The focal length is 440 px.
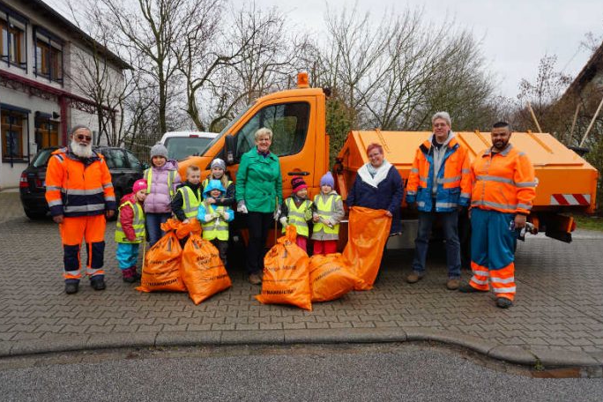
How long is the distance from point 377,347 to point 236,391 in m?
1.29

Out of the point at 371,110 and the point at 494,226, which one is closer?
the point at 494,226

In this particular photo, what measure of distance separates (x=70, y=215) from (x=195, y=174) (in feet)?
4.50

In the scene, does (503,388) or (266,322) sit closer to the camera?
(503,388)

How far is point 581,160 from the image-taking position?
550 cm

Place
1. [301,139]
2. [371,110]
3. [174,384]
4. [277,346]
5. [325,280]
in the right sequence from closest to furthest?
[174,384] → [277,346] → [325,280] → [301,139] → [371,110]

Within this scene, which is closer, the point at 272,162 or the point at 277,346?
the point at 277,346

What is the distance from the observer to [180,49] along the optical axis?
17247 millimetres

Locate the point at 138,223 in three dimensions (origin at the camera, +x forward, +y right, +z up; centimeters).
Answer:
(513, -191, -26)

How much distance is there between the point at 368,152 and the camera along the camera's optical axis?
16.6ft

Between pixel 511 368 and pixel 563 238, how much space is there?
3.07 metres

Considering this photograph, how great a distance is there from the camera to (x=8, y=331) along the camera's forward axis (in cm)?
373

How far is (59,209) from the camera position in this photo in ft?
14.9

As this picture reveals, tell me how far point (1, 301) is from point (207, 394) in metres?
3.00

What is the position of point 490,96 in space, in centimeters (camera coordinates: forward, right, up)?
(1978, 857, 474)

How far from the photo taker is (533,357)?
336cm

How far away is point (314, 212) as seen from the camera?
5117mm

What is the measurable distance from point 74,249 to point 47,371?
191 centimetres

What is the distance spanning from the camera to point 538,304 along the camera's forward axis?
469cm

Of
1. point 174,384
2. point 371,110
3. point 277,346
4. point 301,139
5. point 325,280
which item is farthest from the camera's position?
point 371,110

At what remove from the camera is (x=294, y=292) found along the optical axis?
4.28m

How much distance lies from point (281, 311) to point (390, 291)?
1.46 m

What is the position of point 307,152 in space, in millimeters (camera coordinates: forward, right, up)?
(5435, 72, 599)
